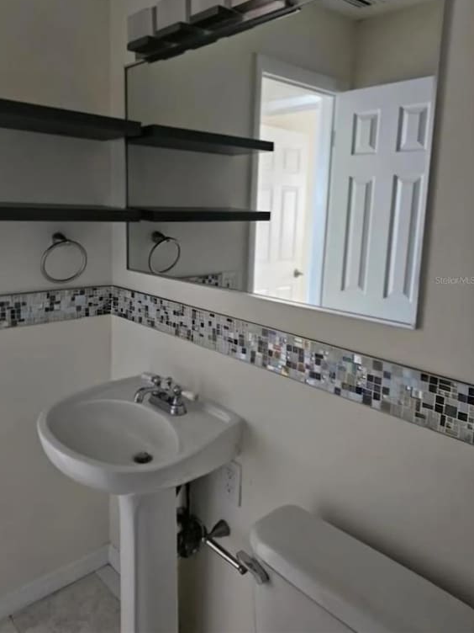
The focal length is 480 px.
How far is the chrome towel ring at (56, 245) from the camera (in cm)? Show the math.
Endpoints: (75, 240), (53, 284)
True size ≈ 17.5 cm
Apparent size = sqrt((75 - 53)^2 + (284 - 240)^2) = 49 px
Depth = focal length * true size / apparent size = 480 * 17.5 / 49 = 171.4 cm
